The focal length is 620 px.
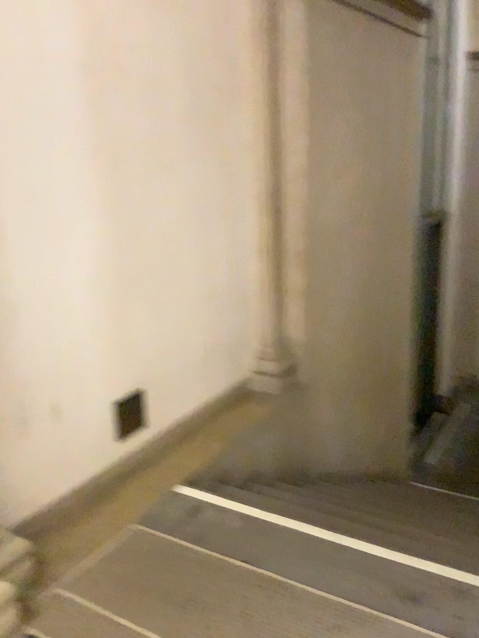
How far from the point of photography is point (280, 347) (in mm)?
3905

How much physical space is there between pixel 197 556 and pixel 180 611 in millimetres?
287

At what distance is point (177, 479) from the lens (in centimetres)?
297

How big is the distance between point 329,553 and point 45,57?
216 centimetres

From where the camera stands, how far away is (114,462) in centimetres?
291

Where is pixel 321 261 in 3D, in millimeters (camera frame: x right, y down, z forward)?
(519, -368, 3890)

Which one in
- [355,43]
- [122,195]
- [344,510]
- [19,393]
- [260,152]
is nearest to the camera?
[19,393]

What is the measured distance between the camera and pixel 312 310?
392 centimetres

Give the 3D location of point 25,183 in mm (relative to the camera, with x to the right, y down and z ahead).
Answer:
(-795, -503, 2287)

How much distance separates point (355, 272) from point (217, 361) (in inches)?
55.4

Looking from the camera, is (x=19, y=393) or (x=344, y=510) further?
(x=344, y=510)

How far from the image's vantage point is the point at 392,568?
7.39ft

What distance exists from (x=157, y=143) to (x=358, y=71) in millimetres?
1862

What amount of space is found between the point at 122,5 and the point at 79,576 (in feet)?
7.58

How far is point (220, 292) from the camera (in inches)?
138

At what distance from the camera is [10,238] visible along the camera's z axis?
226 centimetres

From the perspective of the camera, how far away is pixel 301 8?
11.3ft

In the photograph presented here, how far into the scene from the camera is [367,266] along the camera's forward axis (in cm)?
448

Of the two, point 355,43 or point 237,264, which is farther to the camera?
point 355,43

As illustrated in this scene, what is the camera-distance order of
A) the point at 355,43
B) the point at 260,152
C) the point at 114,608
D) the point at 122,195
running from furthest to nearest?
the point at 355,43 > the point at 260,152 > the point at 122,195 > the point at 114,608

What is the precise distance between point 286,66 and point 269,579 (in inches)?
107

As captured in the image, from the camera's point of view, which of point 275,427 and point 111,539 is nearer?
point 111,539

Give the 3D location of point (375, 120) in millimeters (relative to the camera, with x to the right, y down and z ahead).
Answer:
(967, -1410, 4319)
